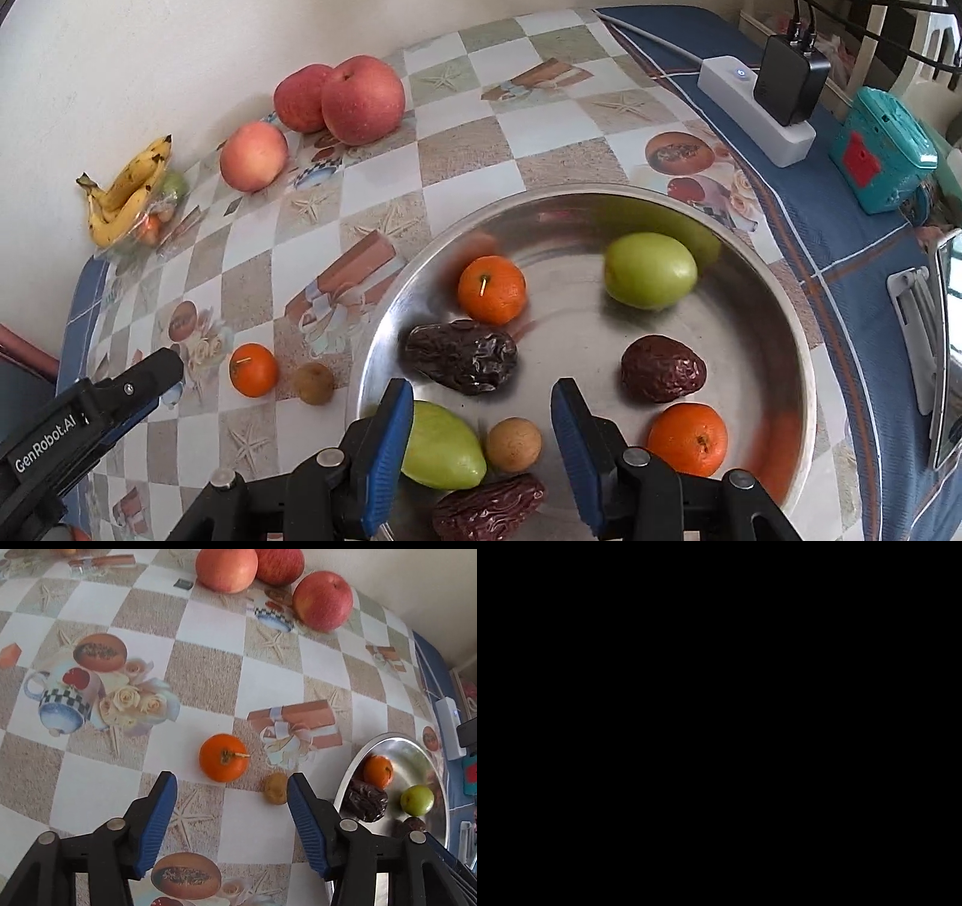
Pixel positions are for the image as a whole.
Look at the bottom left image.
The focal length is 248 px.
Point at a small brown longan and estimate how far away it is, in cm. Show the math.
Pixel: (275, 788)
Edge pixels: (273, 805), (276, 771)
Apparent size = sqrt((276 - 273)^2 + (805 - 771)^2) = 34 px
Real size ≈ 2.6 cm
Distance = focal length * real size / apparent size = 248 * 2.6 / 34 = 19.0 cm
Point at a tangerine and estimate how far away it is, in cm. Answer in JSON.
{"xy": [224, 757], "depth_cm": 16.4}
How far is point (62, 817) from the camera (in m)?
0.137
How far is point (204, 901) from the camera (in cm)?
14.3
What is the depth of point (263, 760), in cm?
20.2
